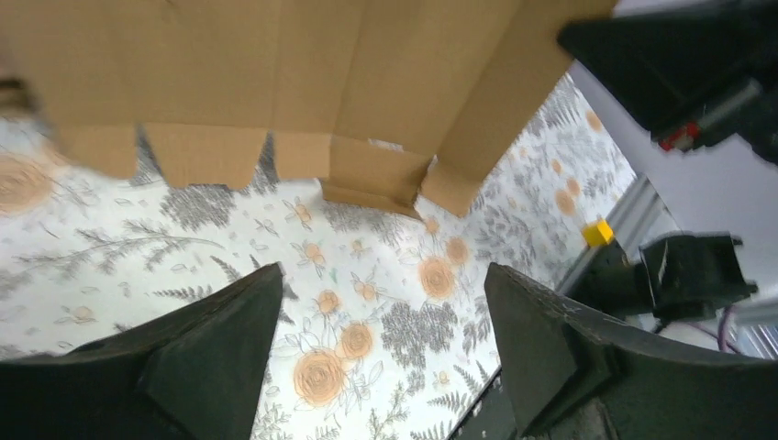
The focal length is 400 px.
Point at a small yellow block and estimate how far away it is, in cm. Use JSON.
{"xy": [598, 233], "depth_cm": 52.6}
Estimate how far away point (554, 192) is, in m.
0.537
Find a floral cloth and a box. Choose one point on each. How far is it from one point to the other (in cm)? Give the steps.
Floral cloth: pixel (120, 247), depth: about 26.1 cm
Box: pixel (393, 84), depth: about 28.5 cm
Gap across the image: about 21.7 cm
Depth gap = 28.5 - 26.1 = 2.4 cm
Total distance = sqrt(gap across the image^2 + depth gap^2) = sqrt(21.7^2 + 2.4^2) = 21.8 cm
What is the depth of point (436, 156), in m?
0.341
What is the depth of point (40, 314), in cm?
23.0
